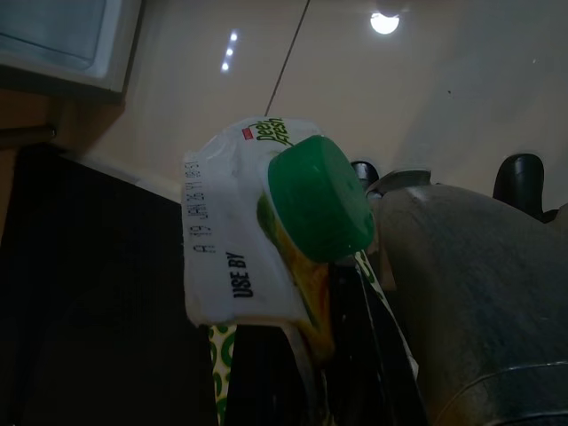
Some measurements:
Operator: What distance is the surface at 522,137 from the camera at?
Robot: Around 616 mm
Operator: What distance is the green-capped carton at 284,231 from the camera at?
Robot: Around 68 mm
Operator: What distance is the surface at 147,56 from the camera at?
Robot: Around 636 mm
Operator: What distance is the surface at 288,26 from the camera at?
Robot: Around 605 mm
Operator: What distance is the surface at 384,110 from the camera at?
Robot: Around 616 mm
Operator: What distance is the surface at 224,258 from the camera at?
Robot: Around 64 mm
